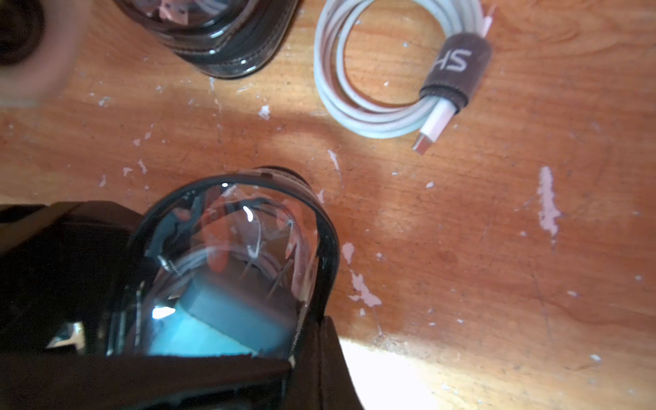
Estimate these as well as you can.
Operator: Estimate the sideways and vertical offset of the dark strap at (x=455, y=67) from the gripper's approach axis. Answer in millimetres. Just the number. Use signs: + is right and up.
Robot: (52, 91)
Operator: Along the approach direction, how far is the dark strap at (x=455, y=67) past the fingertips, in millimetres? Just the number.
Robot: 40
